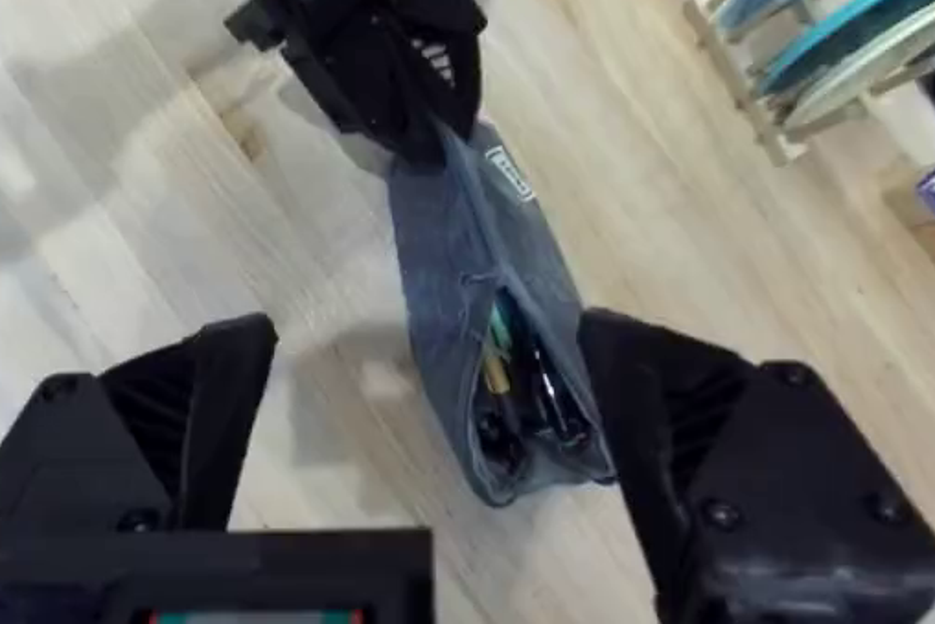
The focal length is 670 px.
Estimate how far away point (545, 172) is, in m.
0.439
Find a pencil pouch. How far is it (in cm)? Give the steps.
Location: (464, 302)
Edge pixels: (452, 133), (533, 490)
Apparent size = √((533 - 452)² + (490 - 133)²) = 366 px
True size ≈ 20.8 cm
Distance = focal length · true size / apparent size = 670 · 20.8 / 366 = 38.1 cm
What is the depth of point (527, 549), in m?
0.423
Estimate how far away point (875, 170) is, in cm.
45.5
